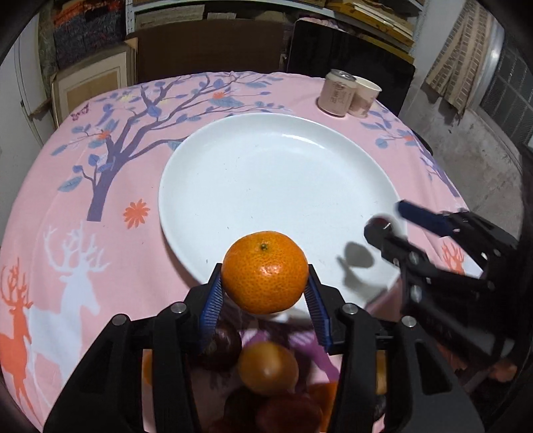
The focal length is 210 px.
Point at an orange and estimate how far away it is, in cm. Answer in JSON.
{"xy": [265, 269], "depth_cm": 9.1}
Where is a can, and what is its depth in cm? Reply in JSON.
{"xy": [337, 92], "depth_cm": 31.8}
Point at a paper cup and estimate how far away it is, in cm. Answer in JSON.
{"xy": [367, 91], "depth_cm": 32.0}
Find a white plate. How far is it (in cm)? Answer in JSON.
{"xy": [247, 173], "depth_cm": 22.4}
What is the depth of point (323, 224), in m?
0.202
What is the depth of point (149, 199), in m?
0.192
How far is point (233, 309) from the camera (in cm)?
15.1
